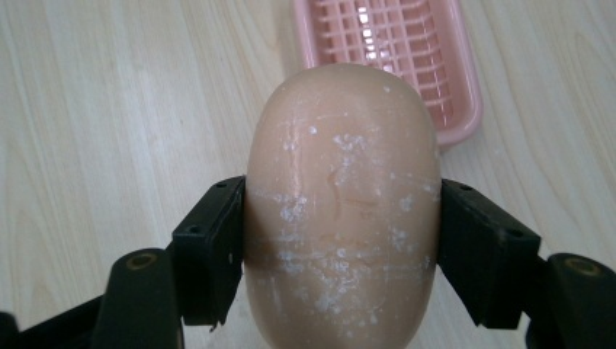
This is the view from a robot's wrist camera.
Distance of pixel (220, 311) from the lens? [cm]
7.1 cm

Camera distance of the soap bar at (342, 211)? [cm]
7.1 cm

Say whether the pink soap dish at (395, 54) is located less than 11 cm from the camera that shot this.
no

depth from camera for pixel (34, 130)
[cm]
18.9 cm

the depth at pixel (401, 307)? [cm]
7.5 cm

